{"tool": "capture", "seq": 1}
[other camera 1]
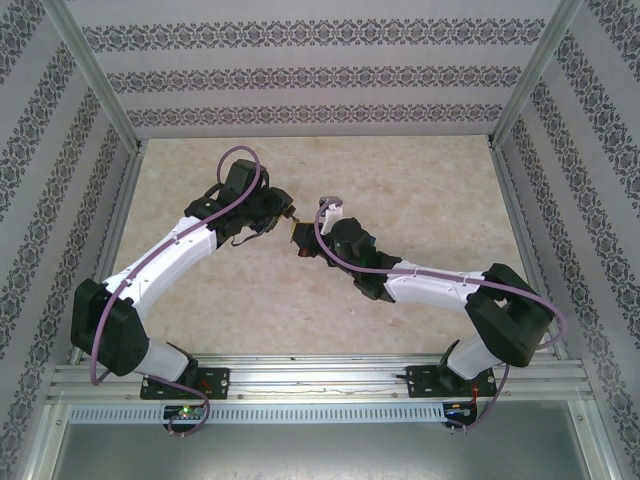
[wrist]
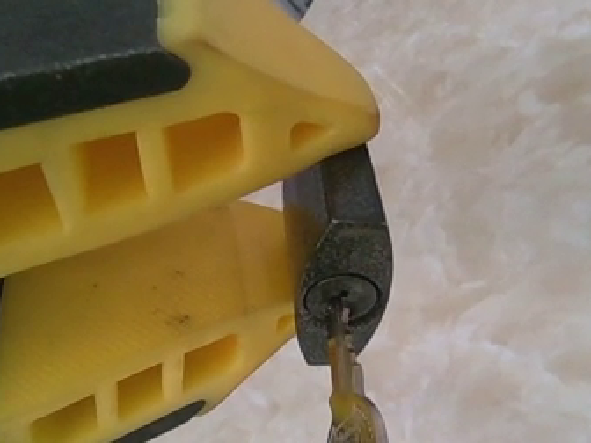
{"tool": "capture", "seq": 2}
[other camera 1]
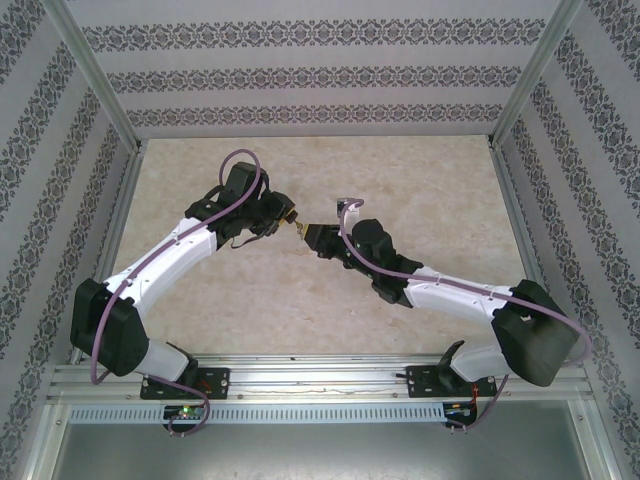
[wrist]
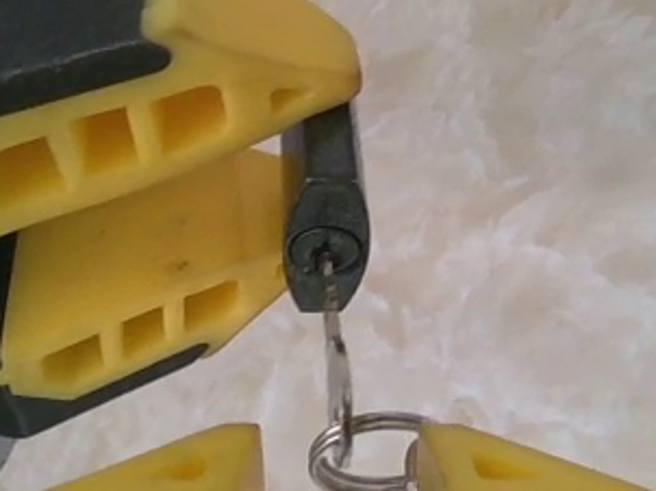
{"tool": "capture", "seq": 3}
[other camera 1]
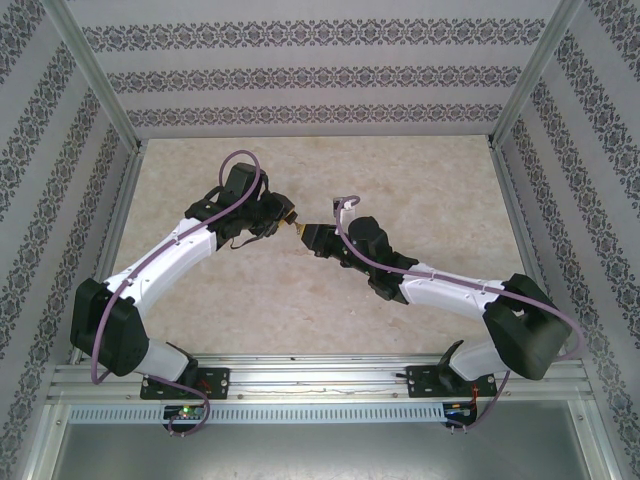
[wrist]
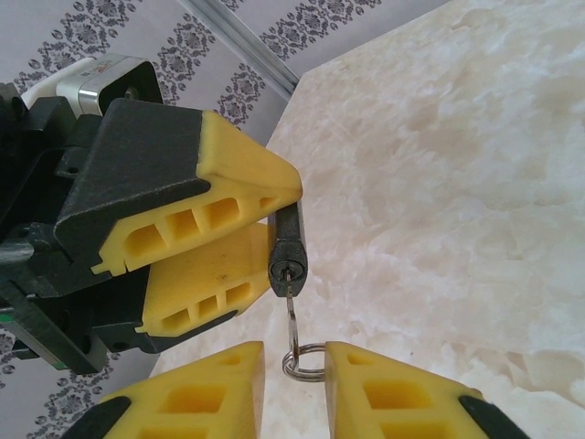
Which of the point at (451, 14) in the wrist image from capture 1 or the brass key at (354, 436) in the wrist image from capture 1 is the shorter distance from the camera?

the brass key at (354, 436) in the wrist image from capture 1

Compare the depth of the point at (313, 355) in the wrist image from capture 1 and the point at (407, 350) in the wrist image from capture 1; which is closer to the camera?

the point at (313, 355) in the wrist image from capture 1

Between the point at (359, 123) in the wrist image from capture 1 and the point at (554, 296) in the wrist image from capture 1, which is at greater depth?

the point at (554, 296) in the wrist image from capture 1

